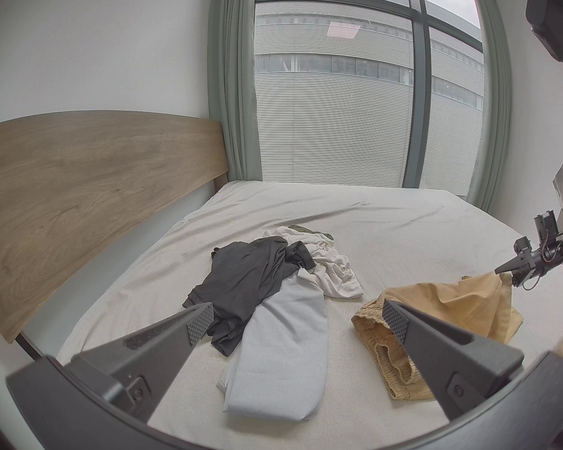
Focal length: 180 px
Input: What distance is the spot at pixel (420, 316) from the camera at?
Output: The depth is 6.6 cm.
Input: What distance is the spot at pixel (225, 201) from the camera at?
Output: The depth is 100.0 cm.
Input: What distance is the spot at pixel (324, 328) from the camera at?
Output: The depth is 34.4 cm.
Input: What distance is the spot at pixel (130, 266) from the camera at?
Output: The depth is 48.7 cm.
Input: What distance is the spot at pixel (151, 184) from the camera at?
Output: The depth is 61.1 cm.
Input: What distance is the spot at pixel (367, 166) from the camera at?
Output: The depth is 142.8 cm.
